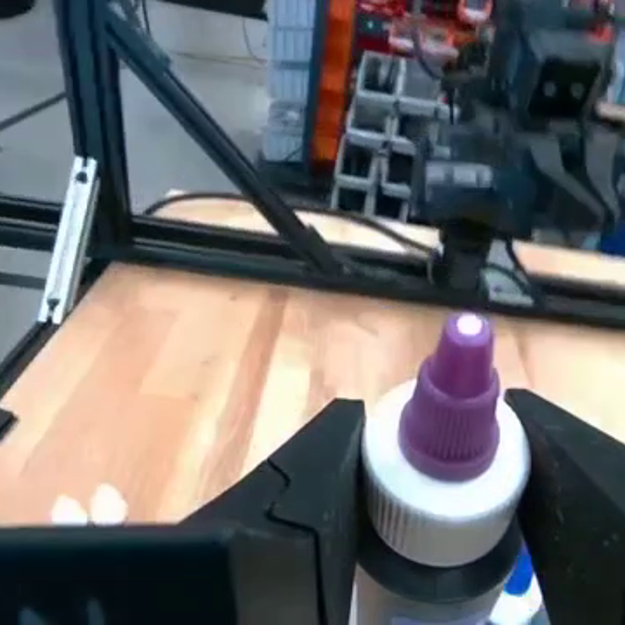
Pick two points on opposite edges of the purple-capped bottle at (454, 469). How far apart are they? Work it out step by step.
Real size ≈ 2.5 cm
Edges: (365, 466), (526, 473)
Size in pixels = √((526 − 365)² + (473 − 466)²) = 161 px
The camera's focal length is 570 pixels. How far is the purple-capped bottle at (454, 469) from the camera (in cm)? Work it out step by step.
Depth = focal length × real size ÷ size in pixels = 570 × 2.5 ÷ 161 = 8.9 cm
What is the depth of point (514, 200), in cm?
34.8
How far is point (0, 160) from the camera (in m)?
2.42
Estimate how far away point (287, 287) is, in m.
0.58
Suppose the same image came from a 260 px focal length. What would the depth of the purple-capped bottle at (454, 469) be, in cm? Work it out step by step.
Depth = focal length × real size ÷ size in pixels = 260 × 2.5 ÷ 161 = 4.0 cm
